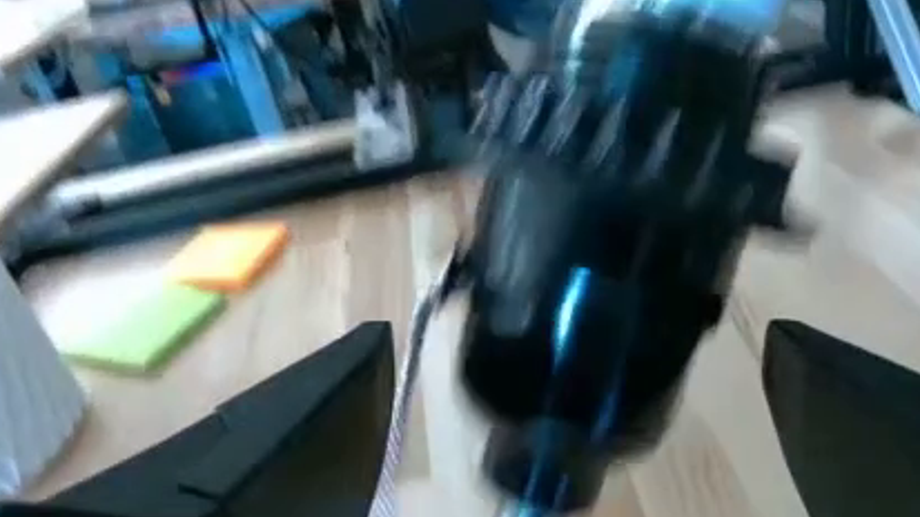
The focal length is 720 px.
wrist cam up-down from the gripper's centerline to the black socket located at (x=611, y=268) (m; count down as positive)	-0.014
the black socket located at (x=611, y=268) lateral position vs fingertips (m; positive means right)	0.003
